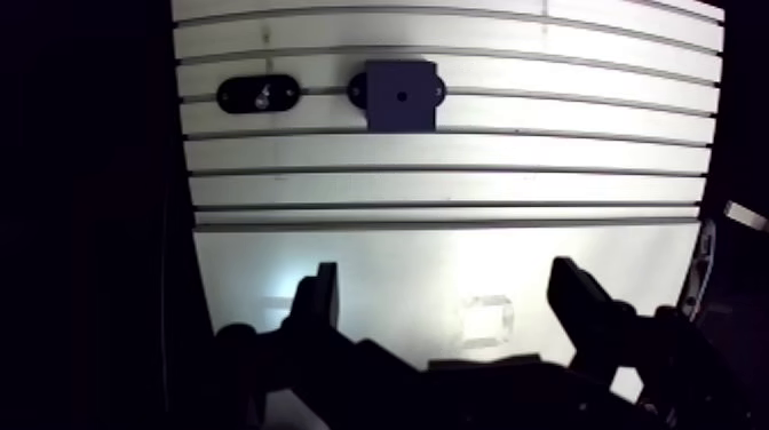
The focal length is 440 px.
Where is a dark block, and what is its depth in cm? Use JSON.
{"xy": [419, 77], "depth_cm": 44.5}
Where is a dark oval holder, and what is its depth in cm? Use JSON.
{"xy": [235, 96], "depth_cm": 50.0}
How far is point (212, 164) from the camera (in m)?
0.549
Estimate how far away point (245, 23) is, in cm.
48.1
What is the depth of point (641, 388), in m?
0.711
